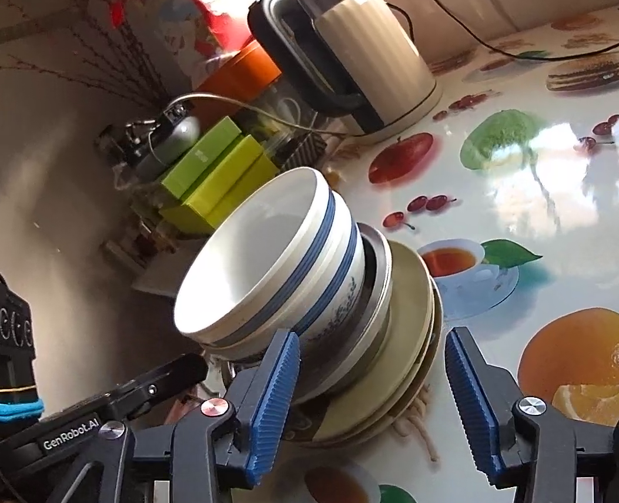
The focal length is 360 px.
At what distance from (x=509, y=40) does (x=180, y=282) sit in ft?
2.291

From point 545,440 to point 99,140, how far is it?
3.879ft

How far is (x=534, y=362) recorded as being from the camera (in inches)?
5.83

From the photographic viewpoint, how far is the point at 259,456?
74 mm

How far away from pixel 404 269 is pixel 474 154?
154 mm

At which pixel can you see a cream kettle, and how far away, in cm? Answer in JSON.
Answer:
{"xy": [363, 66], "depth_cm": 38.0}

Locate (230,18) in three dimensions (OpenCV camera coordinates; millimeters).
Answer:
(-162, -417, 549)

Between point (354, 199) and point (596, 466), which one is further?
point (354, 199)

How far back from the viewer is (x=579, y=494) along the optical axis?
92 millimetres

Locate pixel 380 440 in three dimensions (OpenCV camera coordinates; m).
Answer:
(0.037, 0.108, 0.183)

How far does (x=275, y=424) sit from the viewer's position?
8.7 centimetres

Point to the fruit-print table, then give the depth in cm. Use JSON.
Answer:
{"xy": [605, 266], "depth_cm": 14.5}

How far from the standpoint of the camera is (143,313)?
104.8 centimetres

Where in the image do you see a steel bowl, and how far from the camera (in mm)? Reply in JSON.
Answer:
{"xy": [378, 275], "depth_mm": 176}

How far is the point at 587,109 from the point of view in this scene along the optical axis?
220 millimetres

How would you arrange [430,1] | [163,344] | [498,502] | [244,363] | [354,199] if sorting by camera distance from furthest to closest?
[163,344] > [430,1] > [354,199] > [244,363] > [498,502]

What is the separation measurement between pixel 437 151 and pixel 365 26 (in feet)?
0.580

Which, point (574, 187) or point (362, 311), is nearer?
point (362, 311)

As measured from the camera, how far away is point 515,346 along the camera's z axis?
0.529ft

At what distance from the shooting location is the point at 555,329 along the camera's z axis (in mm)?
149
